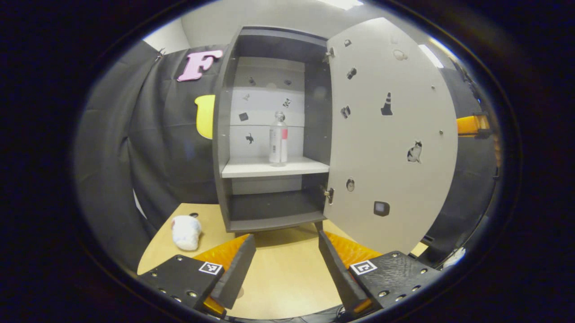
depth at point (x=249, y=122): 29 cm
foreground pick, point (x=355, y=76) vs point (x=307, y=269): point (x=355, y=76)
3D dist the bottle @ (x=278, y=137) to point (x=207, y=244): 27 cm
